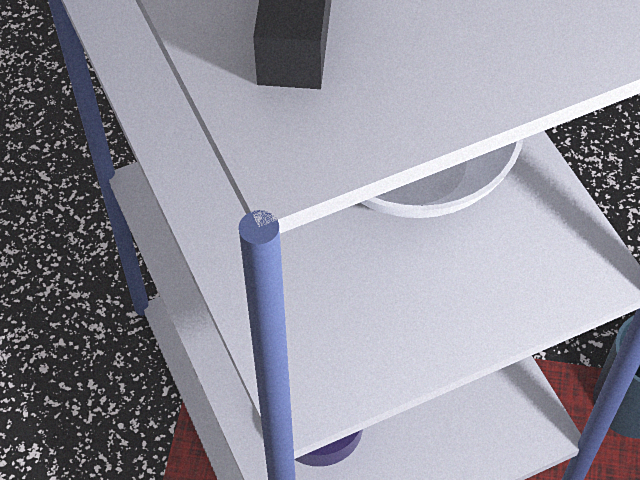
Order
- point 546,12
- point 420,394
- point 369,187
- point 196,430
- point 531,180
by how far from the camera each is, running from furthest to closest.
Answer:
point 196,430, point 531,180, point 420,394, point 546,12, point 369,187

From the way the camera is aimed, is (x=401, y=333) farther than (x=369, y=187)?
Yes

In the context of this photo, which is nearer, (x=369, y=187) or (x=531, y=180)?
(x=369, y=187)

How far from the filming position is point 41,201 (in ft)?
3.768

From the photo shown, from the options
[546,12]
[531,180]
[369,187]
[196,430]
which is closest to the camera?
[369,187]

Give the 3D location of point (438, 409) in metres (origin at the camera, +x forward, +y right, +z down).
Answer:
(0.800, 0.079, 0.113)

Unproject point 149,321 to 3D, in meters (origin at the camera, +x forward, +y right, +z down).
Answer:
(1.065, -0.151, 0.072)

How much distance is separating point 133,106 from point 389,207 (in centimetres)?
17.4

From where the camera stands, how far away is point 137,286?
3.400ft

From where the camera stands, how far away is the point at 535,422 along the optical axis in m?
0.795

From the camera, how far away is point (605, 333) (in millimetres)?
1068

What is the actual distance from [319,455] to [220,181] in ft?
0.680

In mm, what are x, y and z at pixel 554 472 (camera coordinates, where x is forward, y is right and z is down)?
(996, 194, 193)

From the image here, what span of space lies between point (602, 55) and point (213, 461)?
25.13 inches

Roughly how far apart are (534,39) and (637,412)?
1.959 ft

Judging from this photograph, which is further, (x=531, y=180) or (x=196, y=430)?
(x=196, y=430)

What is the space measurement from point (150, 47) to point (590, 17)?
328 mm

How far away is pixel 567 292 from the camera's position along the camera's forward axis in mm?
617

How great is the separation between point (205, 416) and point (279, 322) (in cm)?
58.7

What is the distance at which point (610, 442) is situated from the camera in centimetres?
101.0

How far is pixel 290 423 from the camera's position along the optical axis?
1.737 ft

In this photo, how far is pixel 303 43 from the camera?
1.350ft

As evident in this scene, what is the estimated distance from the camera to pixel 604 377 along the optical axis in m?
0.990
